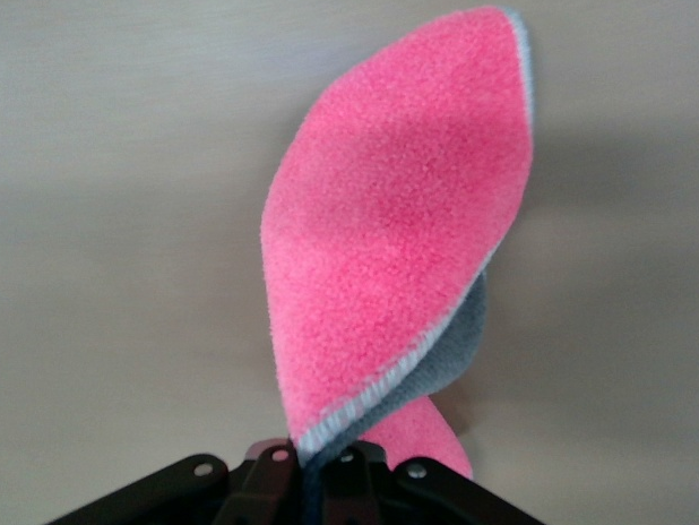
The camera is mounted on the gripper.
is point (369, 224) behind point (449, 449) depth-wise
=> no
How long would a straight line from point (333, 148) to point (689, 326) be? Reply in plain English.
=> Estimated: 15.7cm.
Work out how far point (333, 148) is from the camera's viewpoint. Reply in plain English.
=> That's 14.7cm.
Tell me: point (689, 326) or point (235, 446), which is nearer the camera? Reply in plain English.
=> Closer: point (689, 326)
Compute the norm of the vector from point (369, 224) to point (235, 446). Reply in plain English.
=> The distance is about 15.0cm.
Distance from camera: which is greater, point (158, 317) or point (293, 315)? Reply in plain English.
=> Point (158, 317).
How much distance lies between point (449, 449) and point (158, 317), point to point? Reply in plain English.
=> 14.6cm or so.
